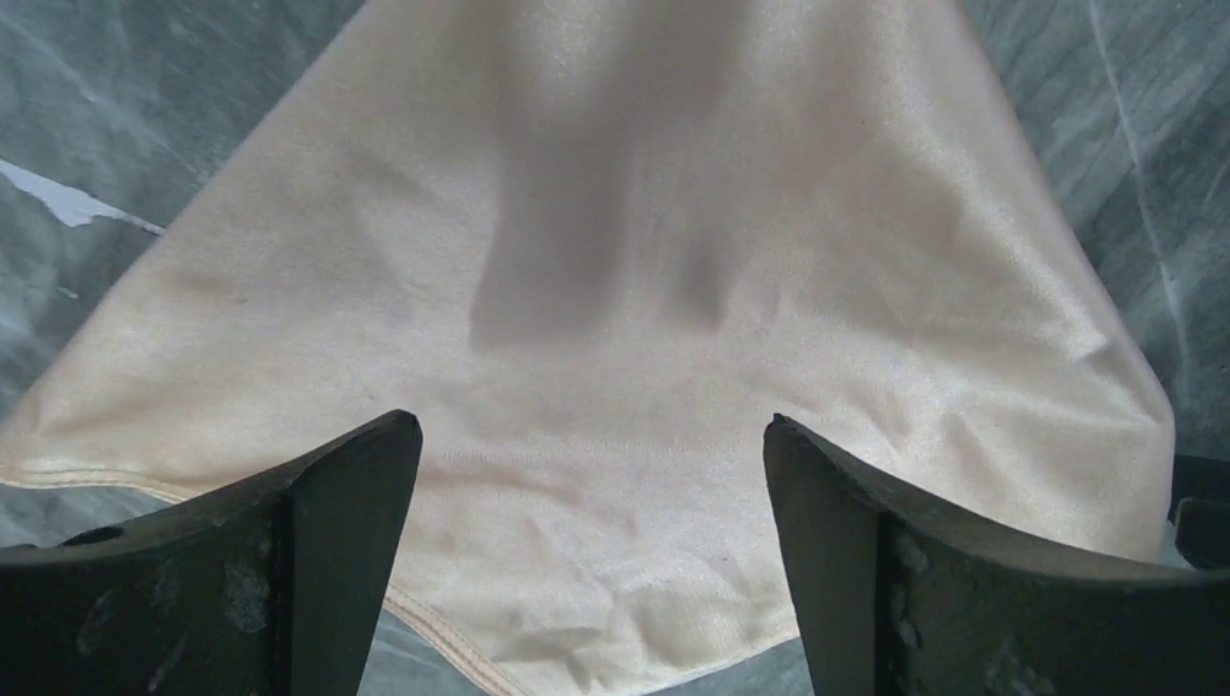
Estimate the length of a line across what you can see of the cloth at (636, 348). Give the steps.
True size ~ 28.6 cm
Edge pixels: (67, 348), (1136, 348)
Size in pixels = 1136 - 67 = 1069 px
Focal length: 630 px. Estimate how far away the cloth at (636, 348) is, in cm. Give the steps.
Distance = focal length * true size / size in pixels = 630 * 28.6 / 1069 = 16.9 cm
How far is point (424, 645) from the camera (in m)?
0.255
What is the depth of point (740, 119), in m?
0.142
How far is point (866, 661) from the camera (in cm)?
8.9
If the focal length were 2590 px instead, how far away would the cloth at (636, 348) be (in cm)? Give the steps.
Distance = focal length * true size / size in pixels = 2590 * 28.6 / 1069 = 69.3 cm
